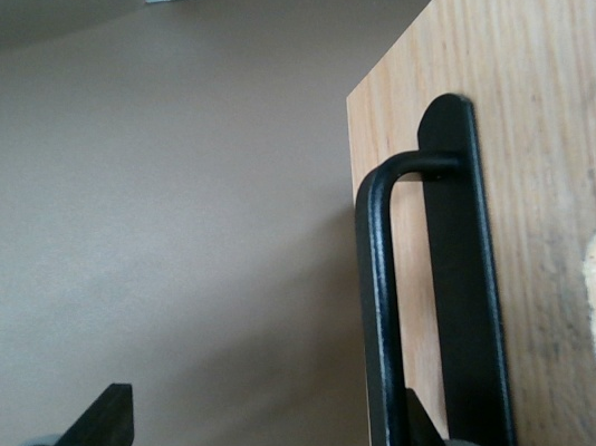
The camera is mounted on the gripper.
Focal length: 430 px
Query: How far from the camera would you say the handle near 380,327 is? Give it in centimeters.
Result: 11.9
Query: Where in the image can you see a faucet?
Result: Faucet not found.
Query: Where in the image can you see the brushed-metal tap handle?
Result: No brushed-metal tap handle visible.
